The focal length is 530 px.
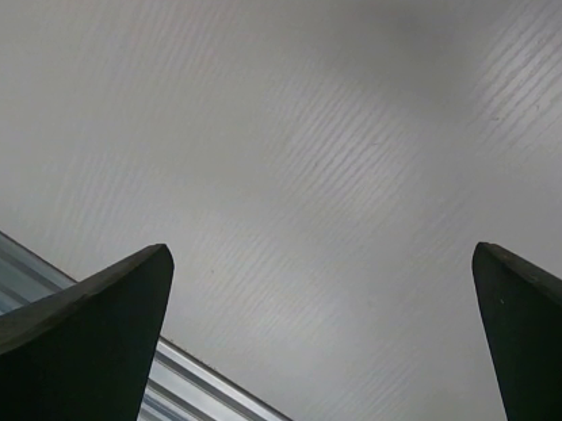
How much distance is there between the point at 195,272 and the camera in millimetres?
352

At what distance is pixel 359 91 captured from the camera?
0.27 m

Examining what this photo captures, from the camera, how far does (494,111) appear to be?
0.842 feet

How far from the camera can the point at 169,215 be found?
337mm

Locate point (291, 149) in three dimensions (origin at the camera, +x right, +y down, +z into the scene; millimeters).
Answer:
(6, -34, 295)

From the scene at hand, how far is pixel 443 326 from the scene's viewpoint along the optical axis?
322 millimetres

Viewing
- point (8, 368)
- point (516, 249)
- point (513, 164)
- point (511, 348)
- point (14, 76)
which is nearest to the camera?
point (8, 368)

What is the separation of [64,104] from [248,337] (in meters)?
0.19

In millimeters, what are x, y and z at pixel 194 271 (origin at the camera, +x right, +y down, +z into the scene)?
(-56, 39, 352)

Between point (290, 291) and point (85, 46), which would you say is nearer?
point (85, 46)

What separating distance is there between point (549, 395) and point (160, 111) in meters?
0.26

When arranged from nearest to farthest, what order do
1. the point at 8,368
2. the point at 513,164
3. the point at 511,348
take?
the point at 8,368 → the point at 511,348 → the point at 513,164

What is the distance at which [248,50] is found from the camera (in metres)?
0.28

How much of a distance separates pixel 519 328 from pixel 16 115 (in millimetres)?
318

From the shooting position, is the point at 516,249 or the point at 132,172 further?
the point at 132,172

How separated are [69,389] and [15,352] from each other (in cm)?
1.9

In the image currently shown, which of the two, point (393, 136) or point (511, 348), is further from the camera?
point (393, 136)

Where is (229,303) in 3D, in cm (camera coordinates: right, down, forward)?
(-3.3, 6.2, 35.7)

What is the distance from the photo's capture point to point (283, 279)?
1.104ft

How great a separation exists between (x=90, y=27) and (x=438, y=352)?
282 mm

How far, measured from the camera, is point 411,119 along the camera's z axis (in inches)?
10.62

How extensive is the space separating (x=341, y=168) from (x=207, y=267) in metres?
0.12

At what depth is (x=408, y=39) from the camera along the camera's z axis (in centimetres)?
25.2
